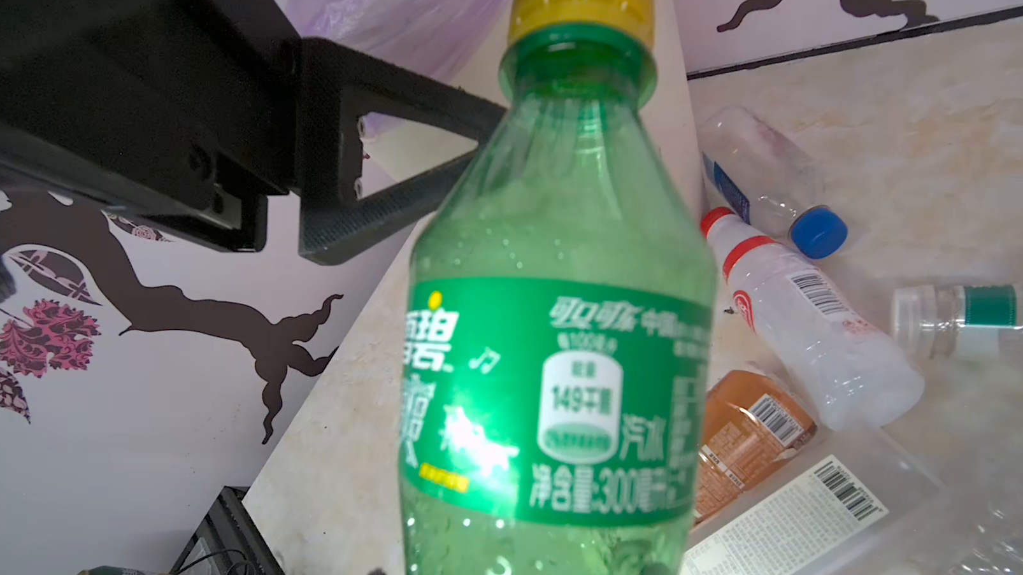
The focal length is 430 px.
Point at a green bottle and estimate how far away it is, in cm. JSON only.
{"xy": [553, 393], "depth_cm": 5.9}
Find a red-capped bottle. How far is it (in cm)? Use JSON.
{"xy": [811, 335], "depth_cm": 25.7}
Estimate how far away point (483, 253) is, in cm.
6.4
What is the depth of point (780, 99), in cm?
43.3
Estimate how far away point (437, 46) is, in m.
0.210
